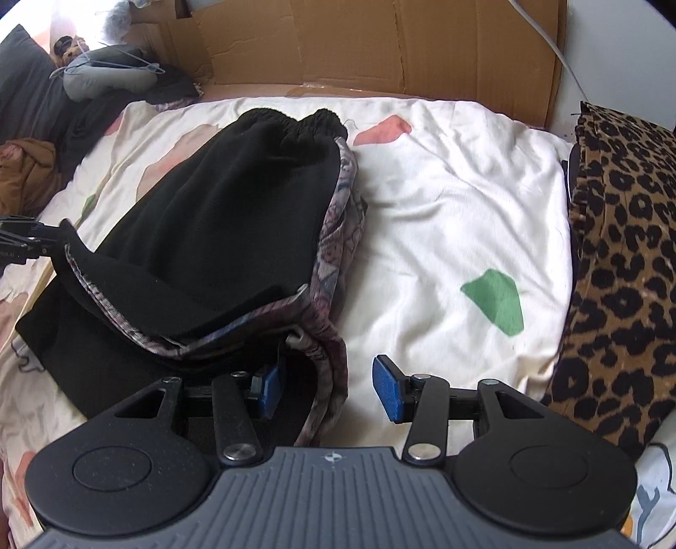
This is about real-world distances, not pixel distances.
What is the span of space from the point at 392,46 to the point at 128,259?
466 millimetres

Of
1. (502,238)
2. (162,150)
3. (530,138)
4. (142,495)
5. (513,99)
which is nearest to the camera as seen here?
(142,495)

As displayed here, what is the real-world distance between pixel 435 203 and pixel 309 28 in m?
0.438

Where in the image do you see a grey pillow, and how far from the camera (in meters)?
[106,80], 0.452 meters

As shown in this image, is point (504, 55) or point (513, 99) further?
point (513, 99)

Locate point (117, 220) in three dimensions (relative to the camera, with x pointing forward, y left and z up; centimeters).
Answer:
(34.3, 29.3, 9.0)

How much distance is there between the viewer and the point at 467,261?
0.226 m

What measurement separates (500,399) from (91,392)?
0.790 ft

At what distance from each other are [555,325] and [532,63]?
349 millimetres

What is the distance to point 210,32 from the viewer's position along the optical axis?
1.679 feet

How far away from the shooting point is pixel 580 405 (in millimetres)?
142

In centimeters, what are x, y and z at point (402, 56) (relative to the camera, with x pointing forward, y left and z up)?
(38.0, -10.6, 35.6)

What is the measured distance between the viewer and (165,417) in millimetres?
64

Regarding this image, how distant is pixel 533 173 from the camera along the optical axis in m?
0.264

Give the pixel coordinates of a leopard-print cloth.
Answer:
[625,232]

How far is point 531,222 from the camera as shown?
23.2cm

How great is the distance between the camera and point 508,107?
346mm

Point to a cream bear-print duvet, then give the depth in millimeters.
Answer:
(444, 190), 265 millimeters

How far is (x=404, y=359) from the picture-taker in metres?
0.195

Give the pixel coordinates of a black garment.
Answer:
[220,211]

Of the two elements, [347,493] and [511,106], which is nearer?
[347,493]
